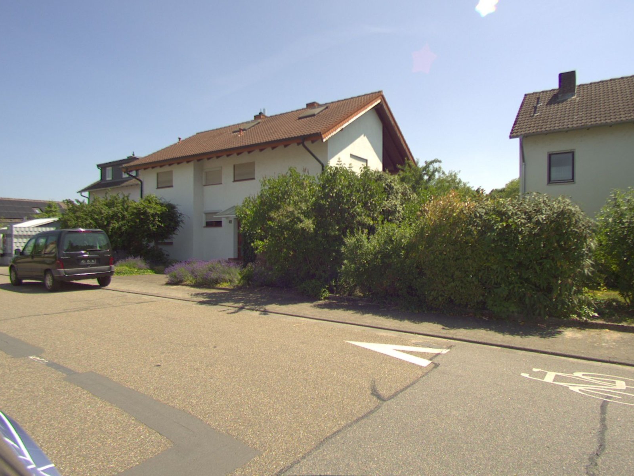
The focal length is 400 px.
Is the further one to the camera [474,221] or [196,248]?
[196,248]

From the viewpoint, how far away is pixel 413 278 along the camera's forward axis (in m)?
8.18

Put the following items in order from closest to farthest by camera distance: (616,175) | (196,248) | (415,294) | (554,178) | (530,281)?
(530,281) < (415,294) < (616,175) < (554,178) < (196,248)

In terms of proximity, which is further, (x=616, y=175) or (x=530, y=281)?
(x=616, y=175)

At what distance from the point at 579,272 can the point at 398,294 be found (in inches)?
136

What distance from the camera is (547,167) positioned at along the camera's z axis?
52.1ft

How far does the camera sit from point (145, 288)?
510 inches

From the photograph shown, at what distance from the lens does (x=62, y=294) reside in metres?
11.8

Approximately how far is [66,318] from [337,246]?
234 inches

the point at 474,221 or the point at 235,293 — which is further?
the point at 235,293

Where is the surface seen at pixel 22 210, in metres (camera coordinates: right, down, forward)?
(-40.72, -3.64, 55.80)

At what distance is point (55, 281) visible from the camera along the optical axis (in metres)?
11.4

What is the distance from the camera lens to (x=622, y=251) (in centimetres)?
761

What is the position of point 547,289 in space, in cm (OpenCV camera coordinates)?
(422, 91, 713)

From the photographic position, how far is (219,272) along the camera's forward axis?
12.3 metres

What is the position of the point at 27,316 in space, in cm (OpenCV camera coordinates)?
(-588, 154, 820)

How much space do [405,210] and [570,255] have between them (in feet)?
20.5

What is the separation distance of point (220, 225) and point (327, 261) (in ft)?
38.6

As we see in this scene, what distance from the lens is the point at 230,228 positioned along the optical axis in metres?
19.7

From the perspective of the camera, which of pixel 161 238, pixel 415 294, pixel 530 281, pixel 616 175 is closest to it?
pixel 530 281

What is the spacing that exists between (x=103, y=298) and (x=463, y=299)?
368 inches

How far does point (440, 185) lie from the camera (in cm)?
1841

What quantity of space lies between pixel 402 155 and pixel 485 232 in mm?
15585
